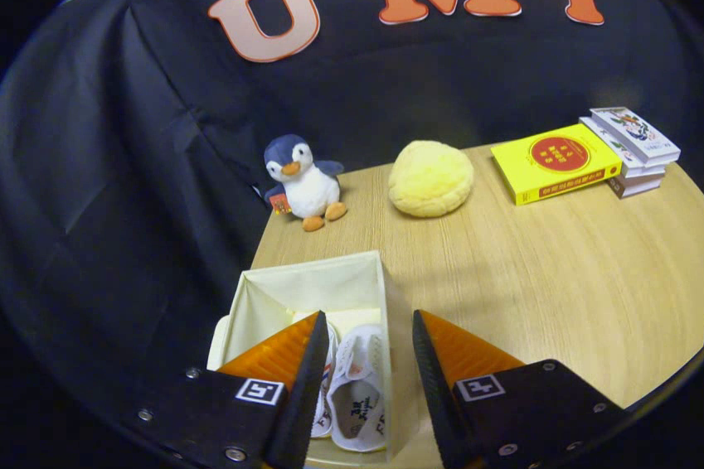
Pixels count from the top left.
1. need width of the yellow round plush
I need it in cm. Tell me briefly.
14.9 cm wide.
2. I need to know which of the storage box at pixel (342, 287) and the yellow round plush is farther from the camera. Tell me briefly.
I think the yellow round plush.
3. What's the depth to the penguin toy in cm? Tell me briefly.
54.8 cm, roughly.
